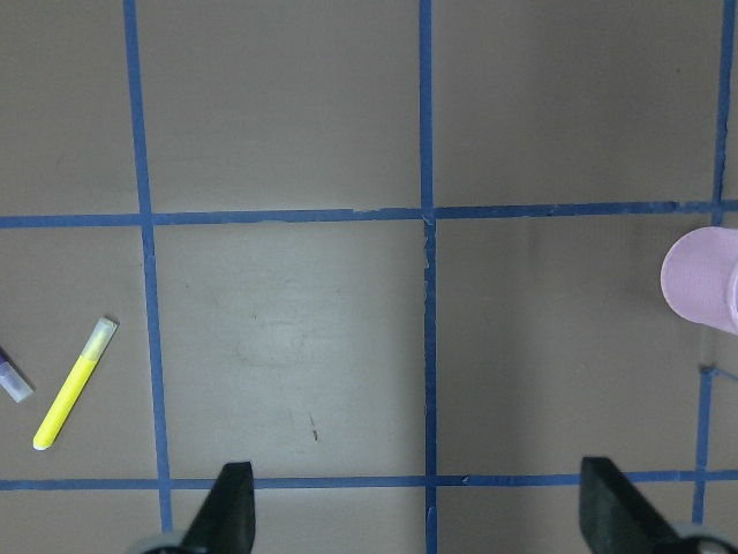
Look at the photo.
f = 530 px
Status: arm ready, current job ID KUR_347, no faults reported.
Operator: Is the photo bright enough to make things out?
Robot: Yes, the lighting is good enough to see the objects and the tape clearly.
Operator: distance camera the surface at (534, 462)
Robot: It's roughly 47.7cm from the lens.
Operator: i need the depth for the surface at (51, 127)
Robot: Roughly 44.8cm.
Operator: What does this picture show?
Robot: It shows a grey surface marked with a blue tape grid, with a few colourful objects near the sides and dark gripper fingers at the bottom.
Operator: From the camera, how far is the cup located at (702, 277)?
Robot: Roughly 39.0cm from the viewpoint.
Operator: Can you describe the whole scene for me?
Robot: A grey surface is divided into a grid by strips of blue tape. A yellow marker-like stick and part of a purple one lie on the left, and a pale pink, rounded object that looks like a cup is cut off by the right edge. Two dark gripper fingers show at the bottom.
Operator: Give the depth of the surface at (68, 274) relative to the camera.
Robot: Depth: 46.3cm.
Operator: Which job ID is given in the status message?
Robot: KUR_347
